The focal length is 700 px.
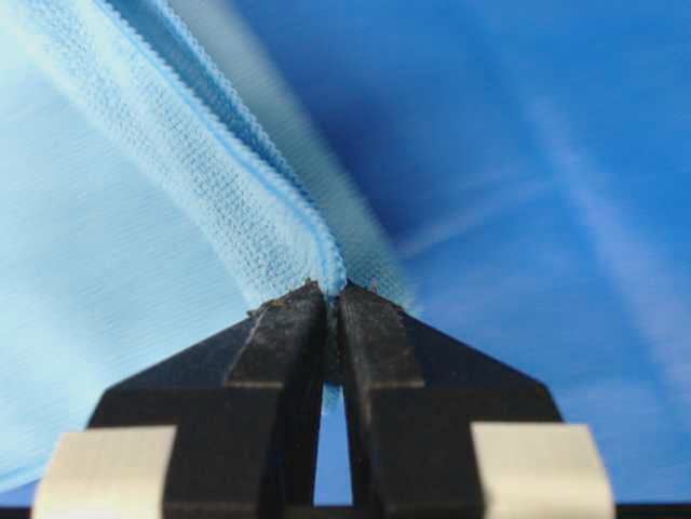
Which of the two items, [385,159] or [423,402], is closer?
[423,402]

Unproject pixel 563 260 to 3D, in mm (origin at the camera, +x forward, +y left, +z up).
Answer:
(230, -73, 3)

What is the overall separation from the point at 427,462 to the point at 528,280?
167mm

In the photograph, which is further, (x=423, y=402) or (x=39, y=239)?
(x=39, y=239)

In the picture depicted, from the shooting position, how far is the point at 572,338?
0.231 m

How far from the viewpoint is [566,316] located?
0.231 metres

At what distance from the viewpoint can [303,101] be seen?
219 millimetres

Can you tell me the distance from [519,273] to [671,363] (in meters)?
0.060

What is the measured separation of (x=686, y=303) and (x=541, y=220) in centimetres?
5.7

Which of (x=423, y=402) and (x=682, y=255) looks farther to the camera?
(x=682, y=255)

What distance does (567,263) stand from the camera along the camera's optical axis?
23.0 centimetres

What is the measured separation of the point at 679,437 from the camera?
9.13 inches

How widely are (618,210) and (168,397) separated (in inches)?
7.34

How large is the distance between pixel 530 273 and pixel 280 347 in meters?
0.147

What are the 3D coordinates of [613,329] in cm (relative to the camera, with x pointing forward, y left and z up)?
(23.2, -9.0, -2.0)

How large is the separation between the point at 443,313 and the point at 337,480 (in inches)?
2.46

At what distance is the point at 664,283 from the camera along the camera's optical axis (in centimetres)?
23.2

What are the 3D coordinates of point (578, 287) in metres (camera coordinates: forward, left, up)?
(0.231, -0.078, -0.006)

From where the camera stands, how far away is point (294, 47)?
0.219 metres

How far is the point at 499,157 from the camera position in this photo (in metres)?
0.224

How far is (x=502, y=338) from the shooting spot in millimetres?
229
